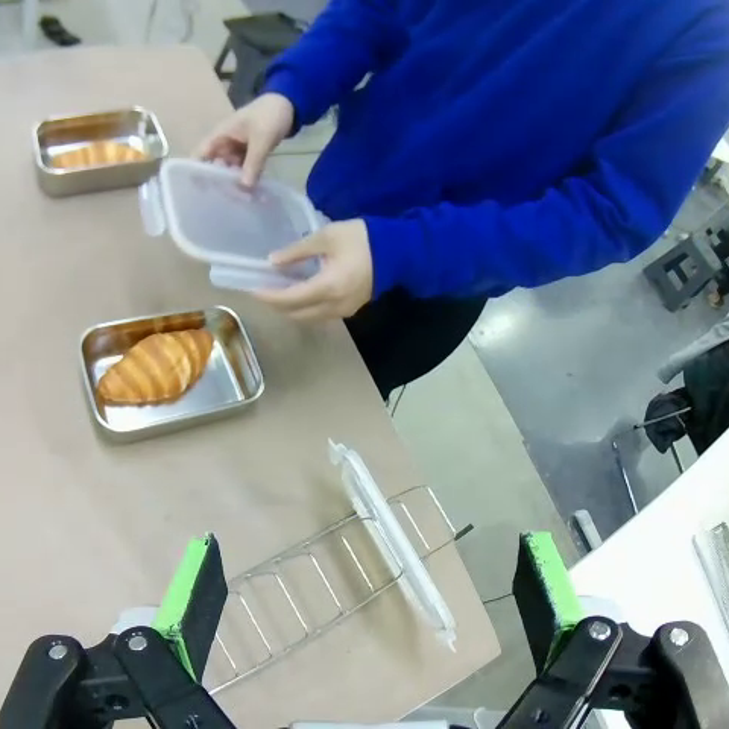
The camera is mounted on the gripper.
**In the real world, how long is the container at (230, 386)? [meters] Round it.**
0.19 meters

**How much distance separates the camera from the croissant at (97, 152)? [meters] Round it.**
0.68 meters

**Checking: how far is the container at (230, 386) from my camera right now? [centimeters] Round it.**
64 centimeters

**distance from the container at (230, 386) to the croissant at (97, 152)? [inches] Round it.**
15 inches

